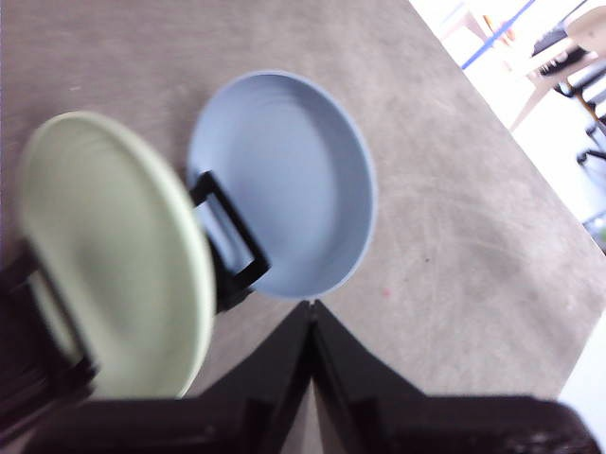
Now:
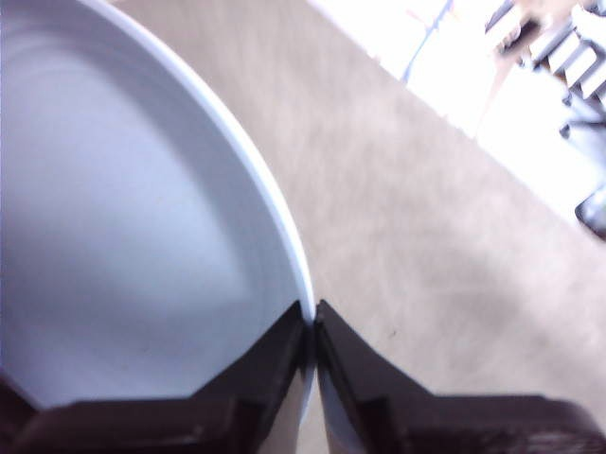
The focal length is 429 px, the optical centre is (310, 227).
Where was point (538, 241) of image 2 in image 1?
[545, 226]
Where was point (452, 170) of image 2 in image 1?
[490, 156]
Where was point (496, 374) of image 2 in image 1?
[495, 307]
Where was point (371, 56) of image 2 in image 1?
[442, 49]
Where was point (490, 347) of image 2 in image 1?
[494, 289]
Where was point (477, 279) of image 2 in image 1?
[494, 240]
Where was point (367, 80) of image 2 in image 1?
[436, 69]
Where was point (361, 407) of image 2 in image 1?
on the gripper
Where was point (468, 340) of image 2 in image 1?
[479, 280]
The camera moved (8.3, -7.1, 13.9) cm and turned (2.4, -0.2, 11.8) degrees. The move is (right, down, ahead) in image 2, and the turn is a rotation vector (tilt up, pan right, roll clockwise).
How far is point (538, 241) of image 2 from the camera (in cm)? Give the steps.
Match in image 1: (545, 226)
Lens distortion: small
Without the rotation = (545, 226) rotated by (-2.4, 0.2, -11.8) degrees = (543, 196)
Shift in y = 196 - 241 = -45 px
Pixels from centre = 196 - 227 = -31 px
Depth = (focal length * move down - pixels from centre * move ahead) / shift = (429 * (-7.1) - (-31) * 13.9) / (-45) = (-3045.9 - (-430.9)) / (-45) = -2615 / (-45) = 58.1 cm
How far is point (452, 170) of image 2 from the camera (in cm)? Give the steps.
Match in image 1: (490, 156)
Lens distortion: small
Without the rotation = (490, 156) rotated by (-2.4, 0.2, -11.8) degrees = (474, 139)
Shift in y = 139 - 170 = -31 px
Pixels from centre = 139 - 227 = -88 px
Depth = (focal length * move down - pixels from centre * move ahead) / shift = (429 * (-7.1) - (-88) * 13.9) / (-31) = (-3045.9 - (-1223.2)) / (-31) = -1822.7 / (-31) = 58.8 cm
